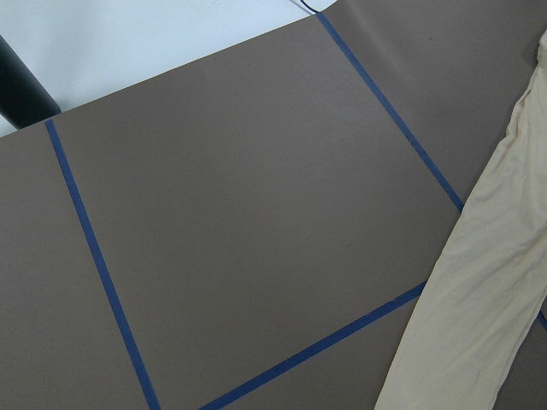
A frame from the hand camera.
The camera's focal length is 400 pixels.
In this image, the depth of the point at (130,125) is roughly 50.7 cm.
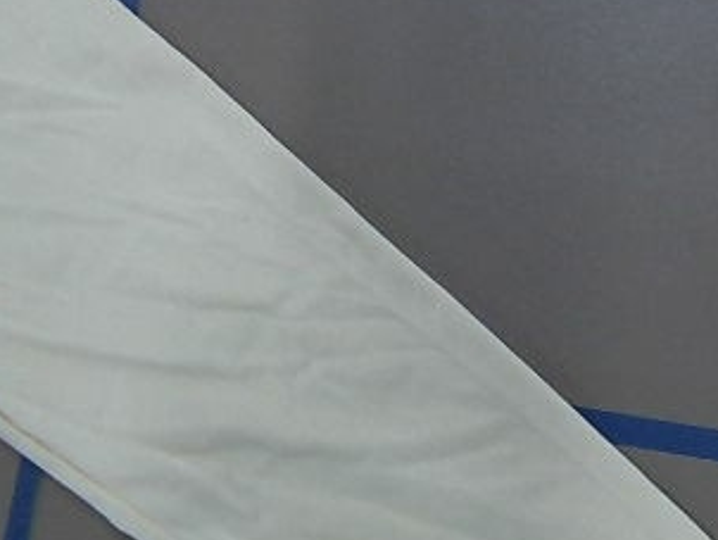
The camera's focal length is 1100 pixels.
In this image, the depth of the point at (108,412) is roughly 37.6 cm.
